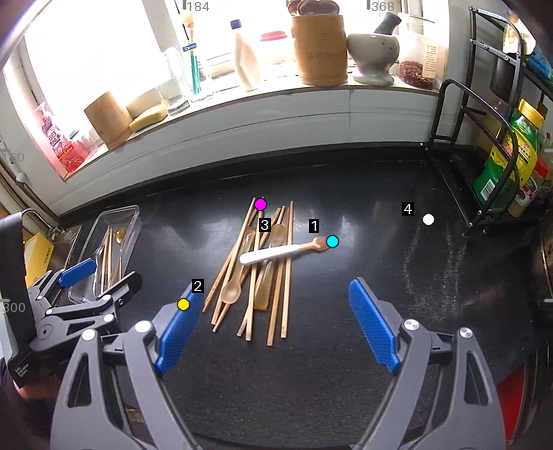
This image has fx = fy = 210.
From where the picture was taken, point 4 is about 32.3 cm away.
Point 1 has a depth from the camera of 33.8 cm.
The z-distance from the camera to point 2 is 9.0 cm.
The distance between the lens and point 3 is 40.9 cm.
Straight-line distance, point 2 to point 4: 40.5 cm.
